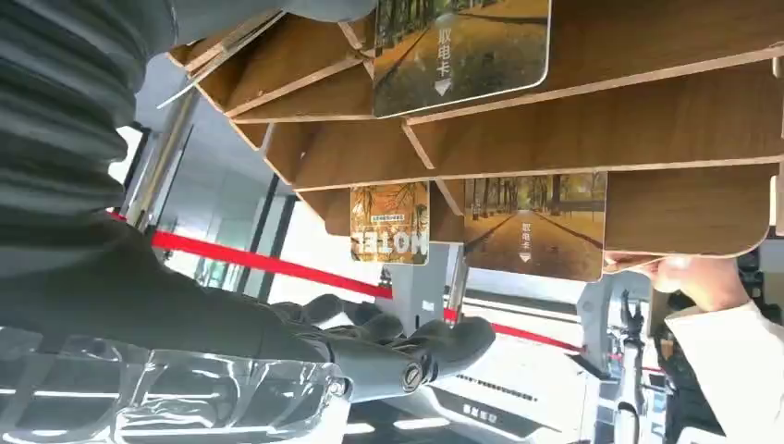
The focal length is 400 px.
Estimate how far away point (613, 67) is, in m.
0.093
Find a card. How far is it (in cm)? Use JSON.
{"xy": [534, 215], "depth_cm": 14.3}
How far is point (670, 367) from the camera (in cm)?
165.6
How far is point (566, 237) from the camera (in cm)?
13.6
